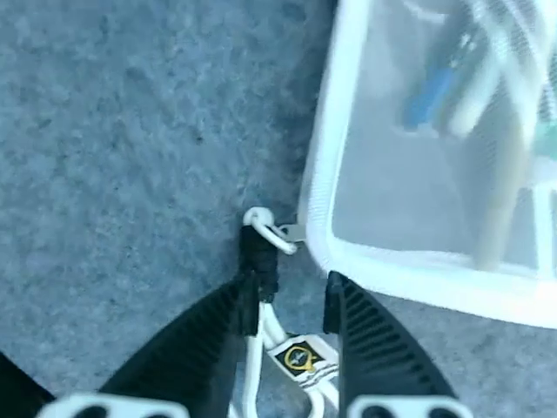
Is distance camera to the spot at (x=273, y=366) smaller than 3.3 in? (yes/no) No
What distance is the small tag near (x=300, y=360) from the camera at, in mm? 169 mm or so.
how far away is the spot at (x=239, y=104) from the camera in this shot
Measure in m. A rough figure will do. Roughly 0.17 m from the viewpoint.
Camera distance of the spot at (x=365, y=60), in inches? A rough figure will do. Maybe 7 in.
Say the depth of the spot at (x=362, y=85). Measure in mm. The spot at (x=362, y=85) sits about 170 mm away.
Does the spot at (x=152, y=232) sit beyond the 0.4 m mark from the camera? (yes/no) No
